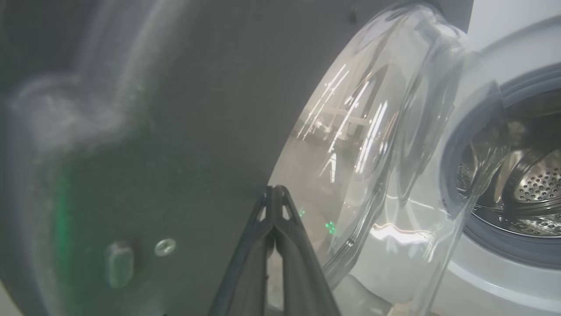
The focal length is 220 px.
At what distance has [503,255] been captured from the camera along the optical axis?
1.197 feet

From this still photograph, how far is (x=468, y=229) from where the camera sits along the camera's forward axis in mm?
390

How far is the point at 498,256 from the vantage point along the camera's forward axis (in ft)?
1.213
